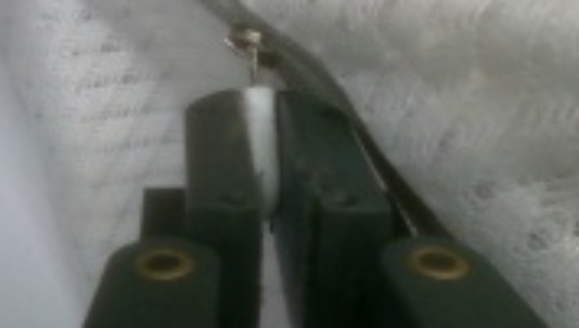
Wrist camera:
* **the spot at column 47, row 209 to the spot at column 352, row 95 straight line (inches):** 3.4
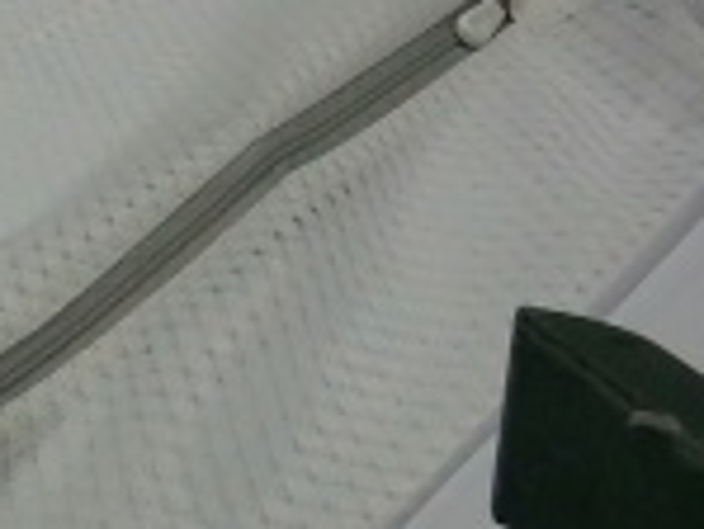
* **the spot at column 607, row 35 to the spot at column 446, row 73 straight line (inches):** 2.3
